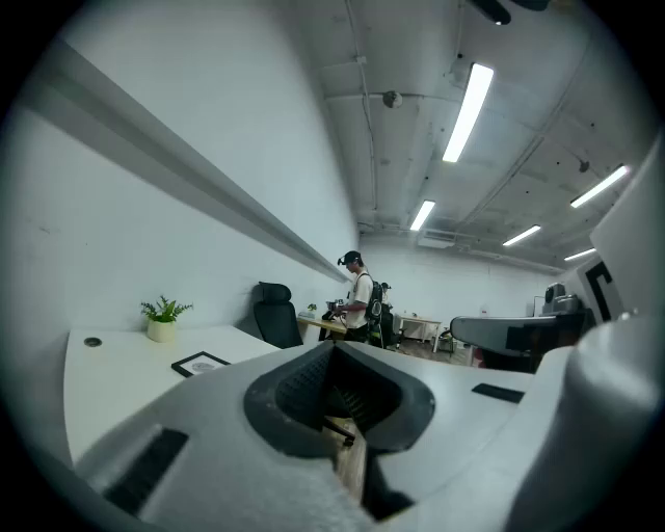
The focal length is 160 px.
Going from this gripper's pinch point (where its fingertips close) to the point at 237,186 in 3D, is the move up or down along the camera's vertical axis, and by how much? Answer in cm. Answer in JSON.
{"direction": "up", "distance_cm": 42.6}

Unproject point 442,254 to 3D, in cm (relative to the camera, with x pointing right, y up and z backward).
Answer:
(339.2, 29.9, -425.7)

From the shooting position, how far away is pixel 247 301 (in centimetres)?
100.6

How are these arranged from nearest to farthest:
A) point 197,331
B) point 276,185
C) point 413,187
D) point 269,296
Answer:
1. point 197,331
2. point 276,185
3. point 269,296
4. point 413,187

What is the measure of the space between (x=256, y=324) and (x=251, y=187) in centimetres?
96.2

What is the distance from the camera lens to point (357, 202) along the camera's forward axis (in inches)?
133.55

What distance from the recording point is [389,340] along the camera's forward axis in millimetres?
2216

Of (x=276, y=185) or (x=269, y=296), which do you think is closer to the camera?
(x=276, y=185)

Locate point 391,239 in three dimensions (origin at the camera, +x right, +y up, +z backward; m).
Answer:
(1.846, 0.760, -4.693)

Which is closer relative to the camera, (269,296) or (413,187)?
(269,296)

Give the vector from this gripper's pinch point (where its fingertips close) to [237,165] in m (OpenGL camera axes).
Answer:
(-0.451, 0.514, -0.489)

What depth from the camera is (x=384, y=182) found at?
9.076 feet

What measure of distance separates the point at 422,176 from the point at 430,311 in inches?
144.74

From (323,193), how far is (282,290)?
3.769ft

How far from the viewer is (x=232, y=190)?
2.247 ft

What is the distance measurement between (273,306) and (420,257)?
15.055ft

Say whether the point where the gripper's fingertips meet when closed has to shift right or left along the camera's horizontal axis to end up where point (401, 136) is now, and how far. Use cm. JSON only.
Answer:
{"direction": "right", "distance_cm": 98.1}

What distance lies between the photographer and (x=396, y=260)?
456.9 centimetres

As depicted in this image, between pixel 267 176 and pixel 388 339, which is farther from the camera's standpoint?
pixel 388 339

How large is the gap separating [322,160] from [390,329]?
2.474 m

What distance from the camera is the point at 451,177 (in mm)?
2200

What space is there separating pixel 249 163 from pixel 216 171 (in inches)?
7.65

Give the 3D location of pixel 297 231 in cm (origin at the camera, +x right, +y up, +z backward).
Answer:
(-28.2, 26.8, -125.3)

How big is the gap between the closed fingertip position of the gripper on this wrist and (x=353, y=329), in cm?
159.5

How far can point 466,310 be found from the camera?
3793 millimetres

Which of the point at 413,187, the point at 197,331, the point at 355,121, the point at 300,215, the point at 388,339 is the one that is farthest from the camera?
the point at 413,187

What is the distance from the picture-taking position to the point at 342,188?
7.871 ft
